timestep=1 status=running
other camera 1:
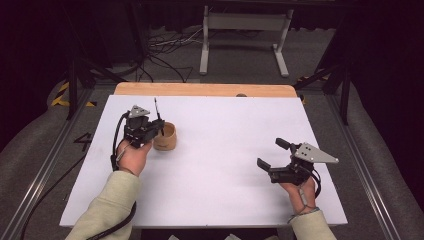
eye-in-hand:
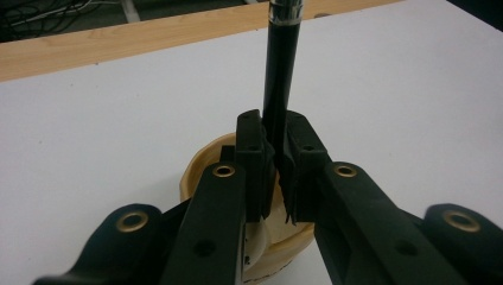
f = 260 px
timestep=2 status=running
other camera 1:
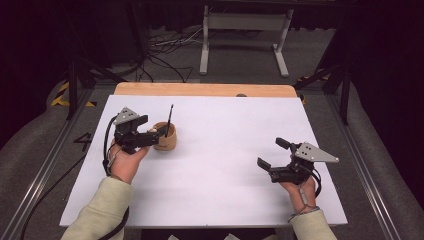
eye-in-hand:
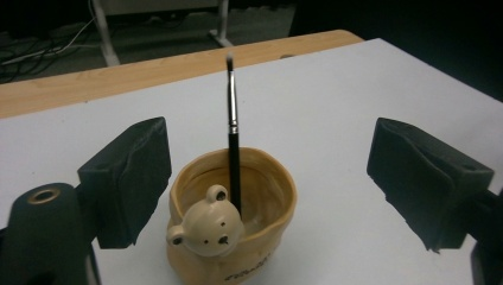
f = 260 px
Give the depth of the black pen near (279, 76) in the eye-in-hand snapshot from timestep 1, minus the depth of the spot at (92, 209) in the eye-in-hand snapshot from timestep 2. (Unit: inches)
0.8

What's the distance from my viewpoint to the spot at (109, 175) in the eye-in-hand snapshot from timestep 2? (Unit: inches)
2.5

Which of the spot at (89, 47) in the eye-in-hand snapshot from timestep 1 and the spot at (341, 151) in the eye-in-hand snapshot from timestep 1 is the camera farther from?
spot at (89, 47) in the eye-in-hand snapshot from timestep 1

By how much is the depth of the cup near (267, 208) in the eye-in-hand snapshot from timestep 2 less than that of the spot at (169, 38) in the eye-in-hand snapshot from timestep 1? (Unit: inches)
5.7

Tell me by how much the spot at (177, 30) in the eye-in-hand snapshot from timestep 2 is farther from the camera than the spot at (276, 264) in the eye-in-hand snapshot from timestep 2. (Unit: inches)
65.7

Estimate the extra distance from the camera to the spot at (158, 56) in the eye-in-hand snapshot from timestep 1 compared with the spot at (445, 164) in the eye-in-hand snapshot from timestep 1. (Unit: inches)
1.8

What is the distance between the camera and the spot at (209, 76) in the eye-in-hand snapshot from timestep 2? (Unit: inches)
14.7

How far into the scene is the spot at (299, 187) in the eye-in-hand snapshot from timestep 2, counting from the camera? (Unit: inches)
10.3

